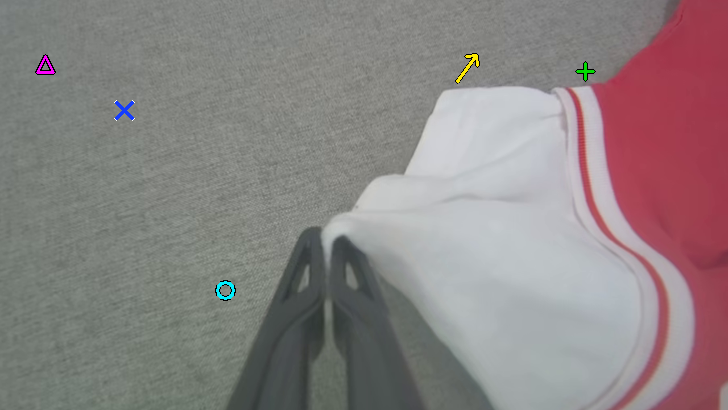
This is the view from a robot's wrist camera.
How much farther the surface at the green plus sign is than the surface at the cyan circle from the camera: 4.3 centimeters.
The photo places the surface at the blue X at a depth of 17.9 centimeters.
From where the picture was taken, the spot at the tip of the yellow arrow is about 19.3 centimeters away.
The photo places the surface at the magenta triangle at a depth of 19.5 centimeters.
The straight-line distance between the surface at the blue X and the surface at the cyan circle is 10.2 centimeters.
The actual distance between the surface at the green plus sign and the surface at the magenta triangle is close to 27.1 centimeters.
